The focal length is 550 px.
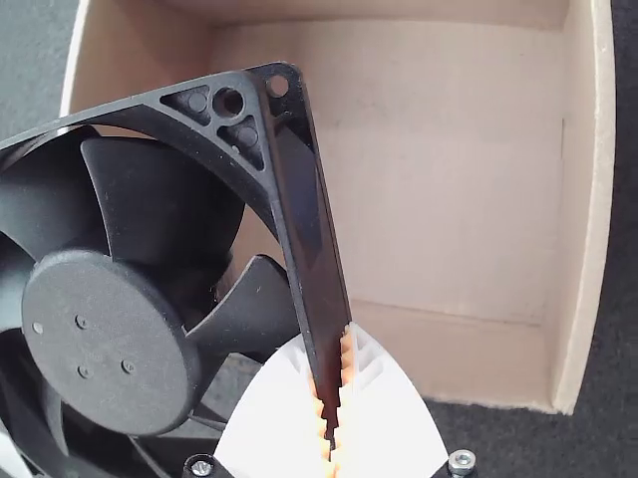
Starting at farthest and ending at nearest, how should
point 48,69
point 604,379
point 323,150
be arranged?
point 48,69
point 323,150
point 604,379

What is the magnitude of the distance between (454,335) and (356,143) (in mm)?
89

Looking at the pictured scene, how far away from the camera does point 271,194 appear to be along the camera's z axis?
109 mm

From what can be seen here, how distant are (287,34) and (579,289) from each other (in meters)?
0.175

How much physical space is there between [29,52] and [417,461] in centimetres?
34.6

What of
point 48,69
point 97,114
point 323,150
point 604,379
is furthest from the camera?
point 48,69

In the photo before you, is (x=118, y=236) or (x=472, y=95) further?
(x=472, y=95)

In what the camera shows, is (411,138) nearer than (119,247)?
No

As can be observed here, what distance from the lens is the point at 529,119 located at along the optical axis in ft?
0.656

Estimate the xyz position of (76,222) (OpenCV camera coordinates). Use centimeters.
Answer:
(-6.5, -0.7, 12.8)

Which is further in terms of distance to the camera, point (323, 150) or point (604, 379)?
point (323, 150)

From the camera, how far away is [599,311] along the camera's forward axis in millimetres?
196

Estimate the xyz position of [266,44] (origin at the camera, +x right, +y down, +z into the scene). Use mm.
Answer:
(-28, -95, 236)

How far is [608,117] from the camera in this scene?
0.110 meters

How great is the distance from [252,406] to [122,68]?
146 mm

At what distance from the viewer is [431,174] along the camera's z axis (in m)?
0.217

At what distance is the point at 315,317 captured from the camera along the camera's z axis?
0.120 meters

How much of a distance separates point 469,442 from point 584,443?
0.054 meters

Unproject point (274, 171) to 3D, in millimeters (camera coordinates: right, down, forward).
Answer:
(-10, -16, 107)

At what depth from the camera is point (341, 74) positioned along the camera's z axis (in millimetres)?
226

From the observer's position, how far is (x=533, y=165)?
0.660ft

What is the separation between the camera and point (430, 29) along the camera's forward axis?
0.211 m

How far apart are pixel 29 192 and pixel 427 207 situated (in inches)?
5.96
